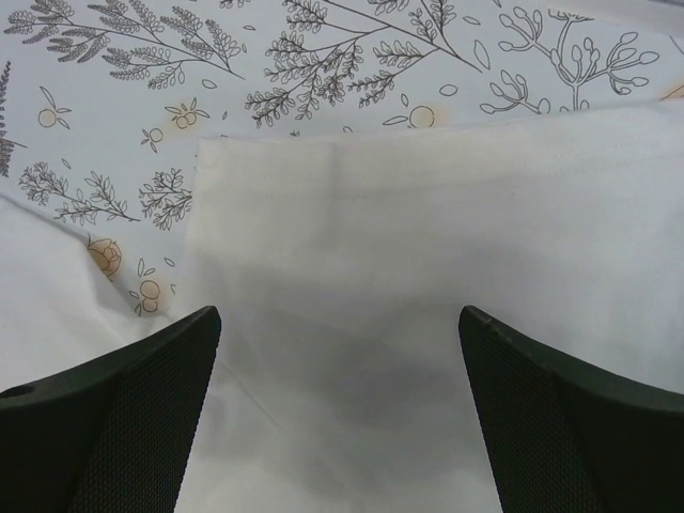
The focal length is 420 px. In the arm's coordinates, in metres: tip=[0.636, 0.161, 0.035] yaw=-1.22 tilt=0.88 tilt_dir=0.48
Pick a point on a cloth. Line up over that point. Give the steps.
Cloth: at (340, 251)
Where the gripper would land: (344, 310)
Error right in the image ≈ -0.001 m
Error up in the image ≈ 0.023 m
Image right, in the arm's axes = (cos(yaw), sin(yaw)) = (cos(-1.22), sin(-1.22)) = (0.344, -0.939)
Image up, in the arm's axes = (-sin(yaw), cos(yaw)) = (0.939, 0.344)
Move = error right × image right + error up × image up = -0.001 × (0.344, -0.939) + 0.023 × (0.939, 0.344) = (0.021, 0.009) m
Goal = tip + move = (0.636, 0.161) + (0.021, 0.009) = (0.657, 0.170) m
Distance to move = √(0.021² + 0.009²) = 0.023 m
Lined up before moving (within 0.02 m)? 0.023 ≥ 0.02, so no
